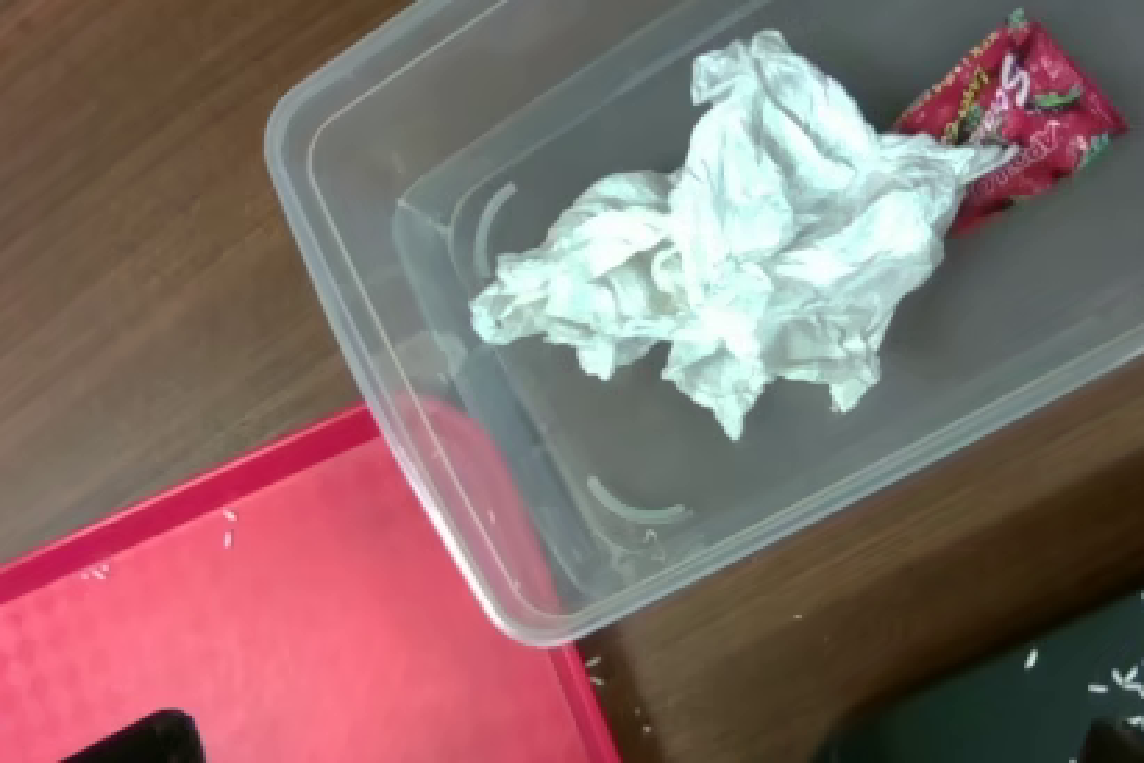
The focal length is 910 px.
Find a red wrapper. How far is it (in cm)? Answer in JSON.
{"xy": [1014, 96], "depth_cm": 30.7}
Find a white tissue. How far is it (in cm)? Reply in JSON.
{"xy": [747, 257], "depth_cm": 30.4}
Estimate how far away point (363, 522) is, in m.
0.370
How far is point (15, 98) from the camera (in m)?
0.412
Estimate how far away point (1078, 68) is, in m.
0.318
